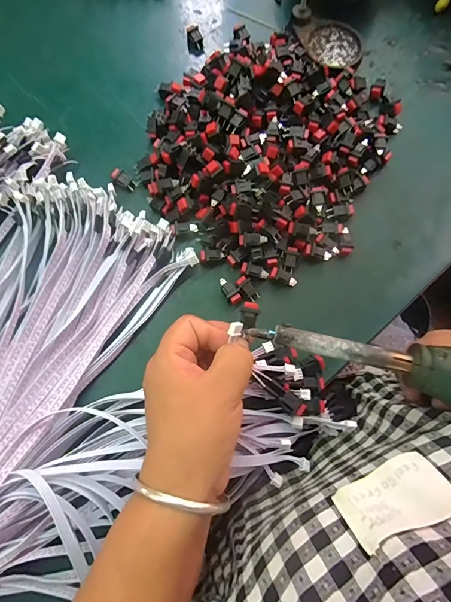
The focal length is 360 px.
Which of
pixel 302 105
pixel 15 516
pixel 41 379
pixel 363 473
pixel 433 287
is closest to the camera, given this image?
pixel 363 473

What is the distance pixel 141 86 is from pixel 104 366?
297 mm

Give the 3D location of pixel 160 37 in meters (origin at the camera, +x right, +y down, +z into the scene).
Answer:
(-0.073, -0.293, 0.403)

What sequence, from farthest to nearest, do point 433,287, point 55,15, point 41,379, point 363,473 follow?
1. point 433,287
2. point 55,15
3. point 41,379
4. point 363,473

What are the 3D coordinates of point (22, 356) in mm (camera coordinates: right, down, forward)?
(-167, 46, 298)

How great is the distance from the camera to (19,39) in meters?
0.401

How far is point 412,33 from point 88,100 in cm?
37.1

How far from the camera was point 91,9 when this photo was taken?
411 mm

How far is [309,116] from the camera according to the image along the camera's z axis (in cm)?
35.9

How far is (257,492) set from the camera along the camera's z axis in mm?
295

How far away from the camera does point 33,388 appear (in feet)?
0.972

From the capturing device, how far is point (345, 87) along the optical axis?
37.2 centimetres

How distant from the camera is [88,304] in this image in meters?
0.316

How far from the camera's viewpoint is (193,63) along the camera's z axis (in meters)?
0.390

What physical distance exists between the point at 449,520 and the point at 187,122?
367mm

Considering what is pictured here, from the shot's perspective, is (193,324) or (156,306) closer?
(193,324)

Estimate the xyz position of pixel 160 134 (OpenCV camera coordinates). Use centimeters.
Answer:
(-6.6, -16.6, 36.2)

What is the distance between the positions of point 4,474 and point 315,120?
0.402m

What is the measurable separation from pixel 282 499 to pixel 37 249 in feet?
0.964

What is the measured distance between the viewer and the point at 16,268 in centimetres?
32.7

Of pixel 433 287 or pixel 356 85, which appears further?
pixel 433 287

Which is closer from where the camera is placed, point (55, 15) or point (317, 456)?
point (317, 456)

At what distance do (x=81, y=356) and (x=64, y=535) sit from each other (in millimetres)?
131
